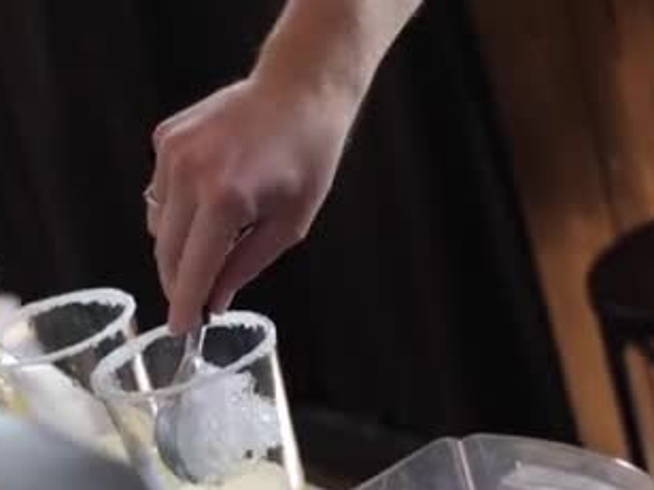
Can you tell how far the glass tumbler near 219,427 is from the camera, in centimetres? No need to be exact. 100 cm
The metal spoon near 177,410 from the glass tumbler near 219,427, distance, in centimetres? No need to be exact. 2 cm
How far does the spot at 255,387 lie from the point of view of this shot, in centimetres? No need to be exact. 101 cm
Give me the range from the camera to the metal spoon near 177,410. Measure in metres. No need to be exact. 1.00 m
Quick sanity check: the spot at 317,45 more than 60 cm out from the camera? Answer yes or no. Yes
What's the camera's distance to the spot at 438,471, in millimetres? 1011 mm
